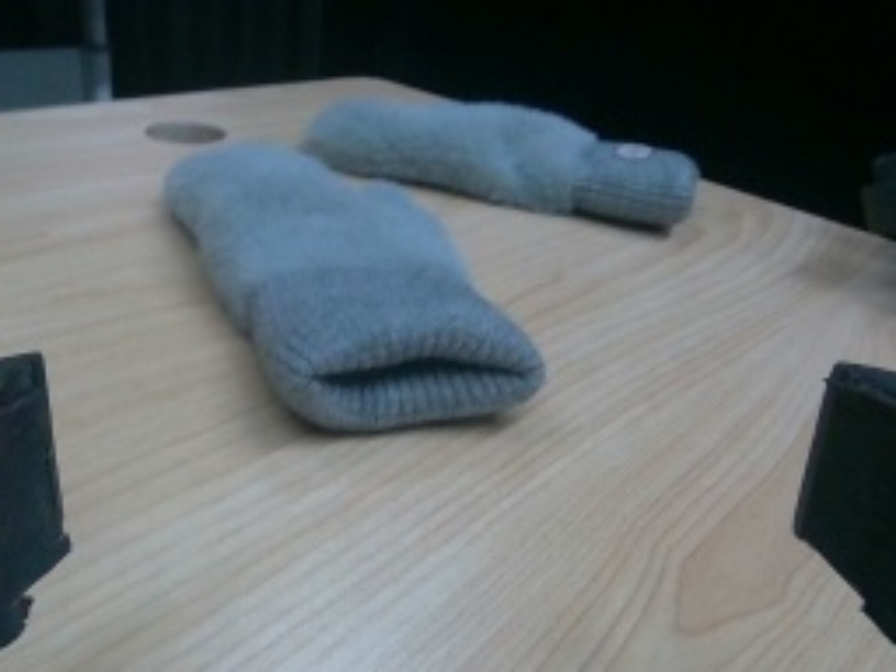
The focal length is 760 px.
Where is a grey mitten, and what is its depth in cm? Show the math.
Position in the image: (509, 155)
Opposite edges: (321, 116), (695, 193)
Apparent size = √((695 - 321)² + (193 - 116)²) = 382 px
Real size ≈ 21.0 cm
Depth = focal length × real size / apparent size = 760 × 21.0 / 382 = 41.8 cm
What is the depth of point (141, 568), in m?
0.175
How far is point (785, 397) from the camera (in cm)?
27.3
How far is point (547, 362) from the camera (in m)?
0.277
